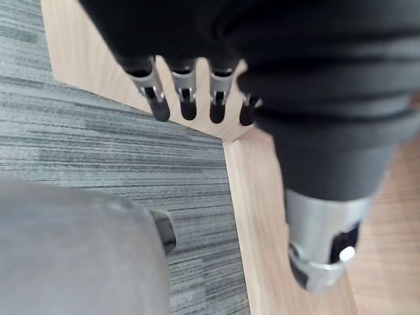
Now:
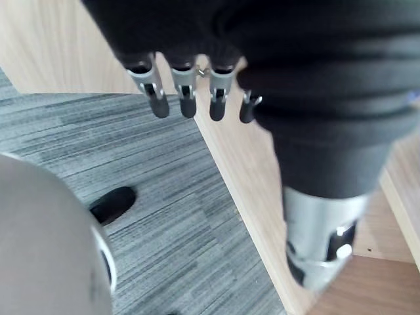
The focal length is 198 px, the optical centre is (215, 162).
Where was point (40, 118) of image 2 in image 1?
[63, 113]
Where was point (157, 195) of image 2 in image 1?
hidden
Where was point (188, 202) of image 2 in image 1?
[189, 270]
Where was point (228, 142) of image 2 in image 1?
[260, 207]
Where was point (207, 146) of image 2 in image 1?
[231, 204]
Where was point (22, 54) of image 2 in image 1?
[78, 31]
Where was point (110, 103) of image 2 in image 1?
[145, 123]
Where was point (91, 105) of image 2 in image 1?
[125, 119]
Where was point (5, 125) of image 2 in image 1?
[20, 106]
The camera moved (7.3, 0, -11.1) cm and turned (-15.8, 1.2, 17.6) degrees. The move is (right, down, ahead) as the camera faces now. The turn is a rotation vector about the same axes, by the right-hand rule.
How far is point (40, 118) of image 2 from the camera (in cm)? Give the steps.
In image 1: (63, 113)
Lens distortion: small
Corrected for the turn = (63, 113) rotated by (15.8, -1.2, -17.6) degrees = (27, 105)
Disparity in x = 27 - 40 = -13 px
Pixels from centre = 27 - 215 = -188 px
Depth = (focal length * move right - pixels from centre * move ahead) / disparity = (198 * 7.3 - (-188) * (-11.1)) / (-13) = (1445.4 - 2086.8) / (-13) = -641.4 / (-13) = 49.3 cm
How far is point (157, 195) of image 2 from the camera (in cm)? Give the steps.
In image 1: hidden, so can't triangulate
Estimated depth: about 57.7 cm
